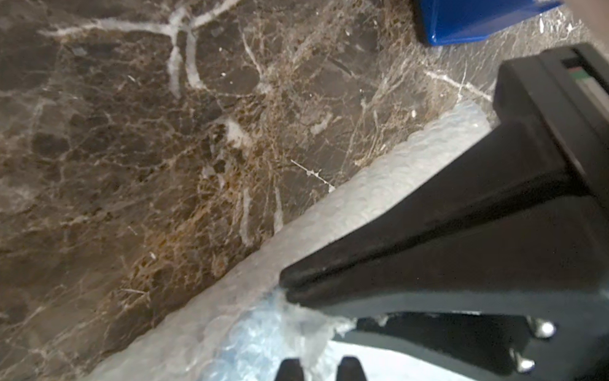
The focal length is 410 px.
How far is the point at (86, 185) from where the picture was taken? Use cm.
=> around 15.4 centimetres
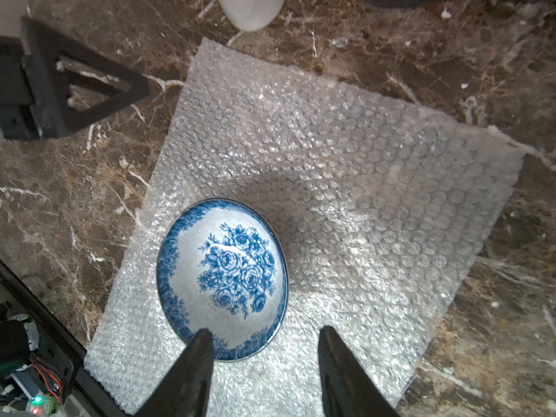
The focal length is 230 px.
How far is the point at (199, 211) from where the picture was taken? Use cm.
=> around 19.0 centimetres
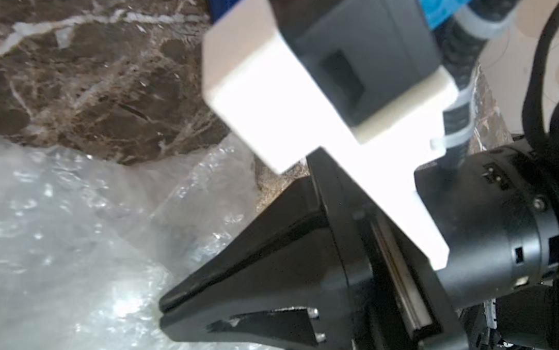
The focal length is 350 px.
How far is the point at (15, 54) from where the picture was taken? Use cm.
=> around 19.1 centimetres
